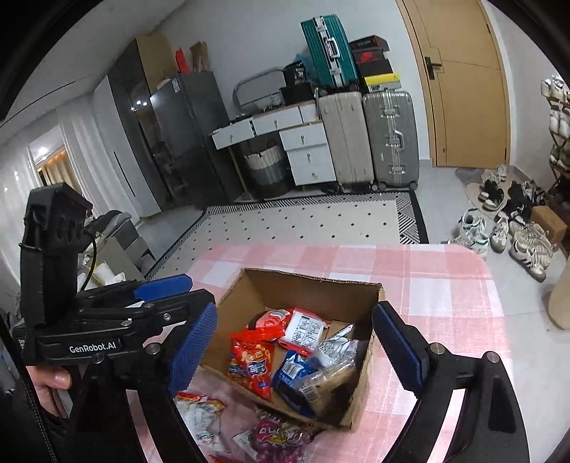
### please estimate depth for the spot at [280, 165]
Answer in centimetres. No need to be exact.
The depth is 213 centimetres.

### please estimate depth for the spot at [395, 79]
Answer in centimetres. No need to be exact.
The depth is 126 centimetres.

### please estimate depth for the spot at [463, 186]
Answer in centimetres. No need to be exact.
The depth is 152 centimetres.

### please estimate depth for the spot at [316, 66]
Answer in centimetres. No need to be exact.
The depth is 135 centimetres.

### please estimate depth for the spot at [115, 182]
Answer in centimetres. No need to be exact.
The depth is 280 centimetres.

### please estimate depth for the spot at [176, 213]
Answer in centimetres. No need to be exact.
The depth is 295 centimetres.

